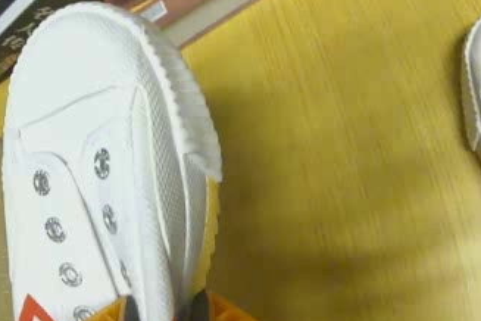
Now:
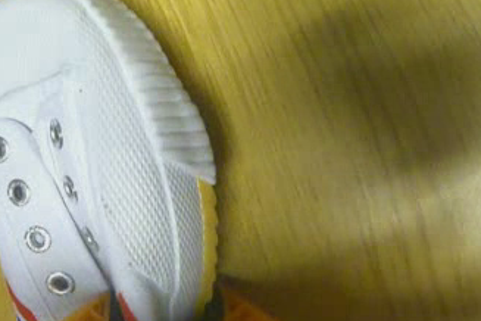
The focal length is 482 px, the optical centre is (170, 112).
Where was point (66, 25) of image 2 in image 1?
out of view
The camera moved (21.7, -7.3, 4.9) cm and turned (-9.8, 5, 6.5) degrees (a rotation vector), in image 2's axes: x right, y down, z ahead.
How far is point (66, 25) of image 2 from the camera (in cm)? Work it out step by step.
Match in image 1: out of view, so can't triangulate
Estimated depth ~ 15.1 cm
